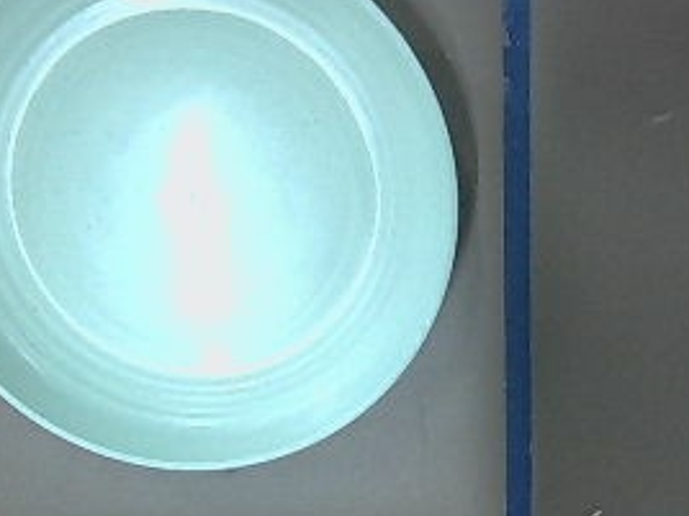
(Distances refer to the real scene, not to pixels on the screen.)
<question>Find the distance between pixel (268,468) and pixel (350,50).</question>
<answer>approx 16.7 cm</answer>
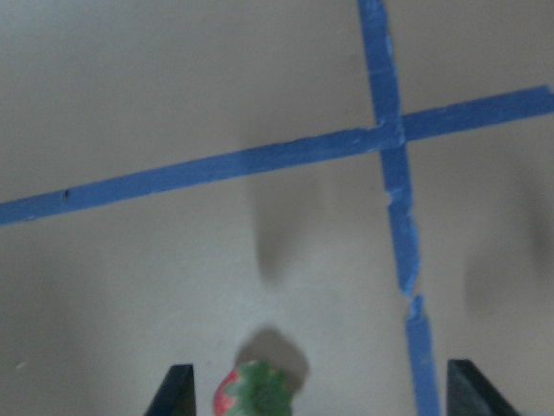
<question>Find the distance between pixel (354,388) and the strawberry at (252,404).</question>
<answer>approx 4.5 cm</answer>
